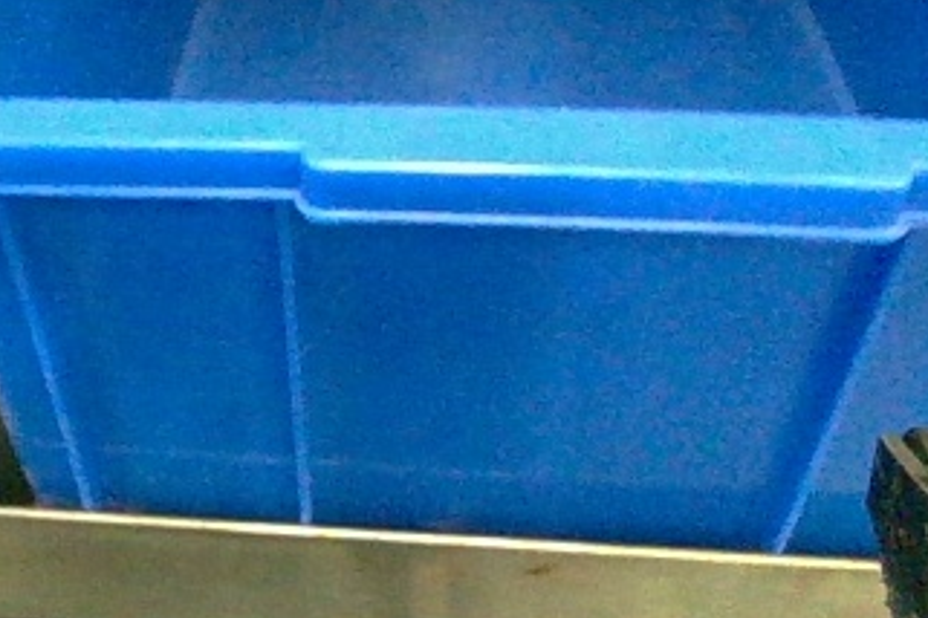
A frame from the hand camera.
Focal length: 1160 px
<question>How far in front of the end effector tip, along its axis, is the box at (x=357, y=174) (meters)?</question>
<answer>0.129 meters</answer>
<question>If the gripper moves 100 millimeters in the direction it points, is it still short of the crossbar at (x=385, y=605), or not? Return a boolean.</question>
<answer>true</answer>
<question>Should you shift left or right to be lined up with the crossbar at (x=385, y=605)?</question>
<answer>right</answer>
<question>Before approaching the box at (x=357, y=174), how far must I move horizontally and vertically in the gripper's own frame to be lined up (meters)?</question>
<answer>0.004 meters right, 0.043 meters down</answer>
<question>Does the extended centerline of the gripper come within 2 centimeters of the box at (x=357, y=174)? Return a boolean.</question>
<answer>false</answer>
